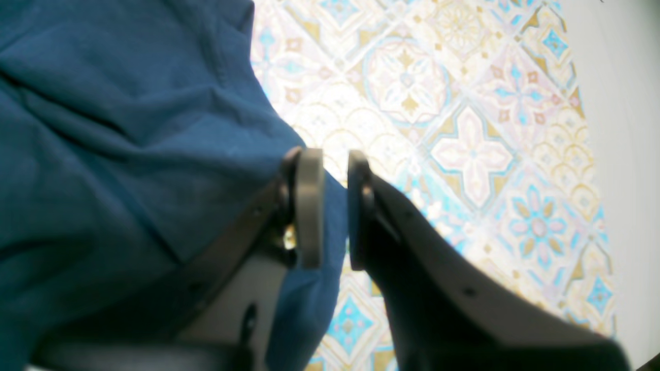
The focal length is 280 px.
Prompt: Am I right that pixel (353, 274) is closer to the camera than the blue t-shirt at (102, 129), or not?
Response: No

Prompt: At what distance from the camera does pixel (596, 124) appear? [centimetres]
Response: Around 30.4 cm

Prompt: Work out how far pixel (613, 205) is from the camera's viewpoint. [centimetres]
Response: Around 28.8 cm

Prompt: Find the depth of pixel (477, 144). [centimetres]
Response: Around 25.8 cm

